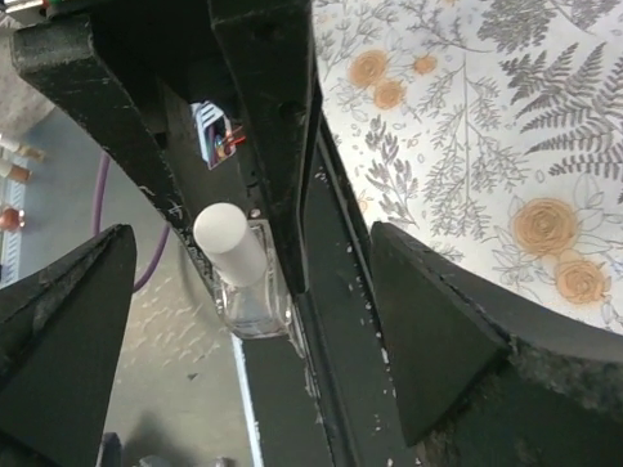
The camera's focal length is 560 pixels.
Which way should I slide the crop box to centre the floral cloth at x=555, y=39, right or left?
right
Does dragging the floral cloth at x=555, y=39 leftward take it away from the middle of the image?
no
